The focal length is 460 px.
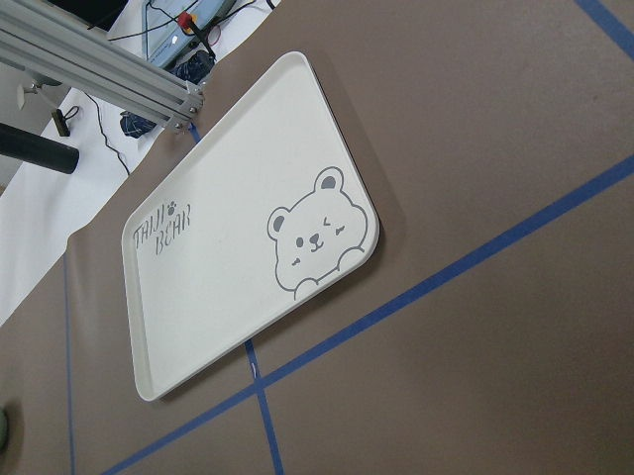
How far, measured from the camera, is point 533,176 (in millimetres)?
314

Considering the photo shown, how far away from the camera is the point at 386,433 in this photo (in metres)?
0.344

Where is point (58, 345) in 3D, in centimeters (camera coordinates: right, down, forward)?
(-42.8, 18.2, 75.5)

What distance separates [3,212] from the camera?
149.1 centimetres

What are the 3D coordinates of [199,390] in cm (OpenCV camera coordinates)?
(-12.9, 16.8, 49.8)

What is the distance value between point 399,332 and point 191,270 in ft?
0.955

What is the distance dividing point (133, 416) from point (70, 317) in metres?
0.262

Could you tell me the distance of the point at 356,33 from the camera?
453mm

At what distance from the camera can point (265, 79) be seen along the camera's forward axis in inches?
20.46

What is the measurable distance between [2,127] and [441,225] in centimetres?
112.6

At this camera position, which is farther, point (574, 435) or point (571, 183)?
point (571, 183)

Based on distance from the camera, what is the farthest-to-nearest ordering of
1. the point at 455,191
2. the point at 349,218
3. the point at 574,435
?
the point at 349,218
the point at 455,191
the point at 574,435

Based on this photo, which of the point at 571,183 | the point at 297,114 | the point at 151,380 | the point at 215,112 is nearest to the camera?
the point at 571,183

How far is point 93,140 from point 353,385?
1.014 m

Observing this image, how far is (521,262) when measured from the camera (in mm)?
307

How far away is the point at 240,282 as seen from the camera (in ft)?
1.592

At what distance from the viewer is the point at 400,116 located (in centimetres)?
39.6

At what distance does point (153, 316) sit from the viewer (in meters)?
0.583

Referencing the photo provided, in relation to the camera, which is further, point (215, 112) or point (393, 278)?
point (215, 112)

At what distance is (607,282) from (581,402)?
0.072 meters

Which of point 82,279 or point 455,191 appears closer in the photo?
point 455,191

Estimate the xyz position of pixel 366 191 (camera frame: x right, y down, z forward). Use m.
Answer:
(0.041, -0.039, 0.397)

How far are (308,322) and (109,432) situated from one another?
1.210 ft
